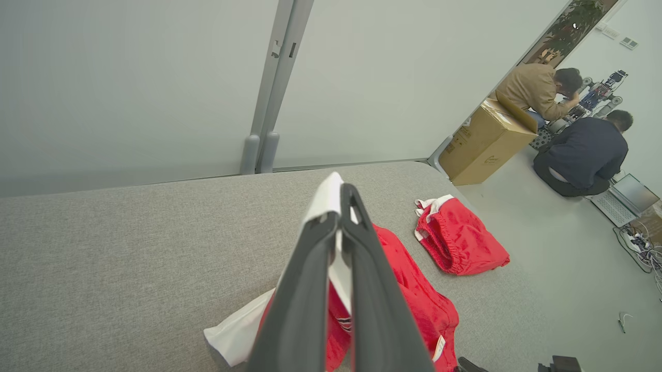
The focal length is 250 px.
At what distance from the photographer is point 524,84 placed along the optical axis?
2.022 metres

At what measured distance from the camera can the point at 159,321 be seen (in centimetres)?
23.1

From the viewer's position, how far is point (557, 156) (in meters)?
1.854

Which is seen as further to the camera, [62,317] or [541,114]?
[541,114]

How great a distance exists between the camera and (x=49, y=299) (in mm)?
199

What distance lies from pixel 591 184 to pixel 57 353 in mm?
2711

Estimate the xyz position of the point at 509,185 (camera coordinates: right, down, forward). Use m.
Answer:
(1.222, 0.039, 1.686)

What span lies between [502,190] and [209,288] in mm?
1812

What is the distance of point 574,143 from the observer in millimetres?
1789

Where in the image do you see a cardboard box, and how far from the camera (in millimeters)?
(485, 148), 1224 millimeters

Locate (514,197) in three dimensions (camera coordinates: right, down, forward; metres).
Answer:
(1.183, 0.113, 1.589)

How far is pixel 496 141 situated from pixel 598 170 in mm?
1313

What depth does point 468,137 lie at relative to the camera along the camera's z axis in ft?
4.230

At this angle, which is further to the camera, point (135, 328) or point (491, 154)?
point (491, 154)

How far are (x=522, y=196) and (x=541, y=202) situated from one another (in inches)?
7.50

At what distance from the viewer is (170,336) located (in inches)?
8.99

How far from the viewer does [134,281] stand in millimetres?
243

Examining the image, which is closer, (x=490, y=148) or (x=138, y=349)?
(x=138, y=349)

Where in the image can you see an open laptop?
[625,199]
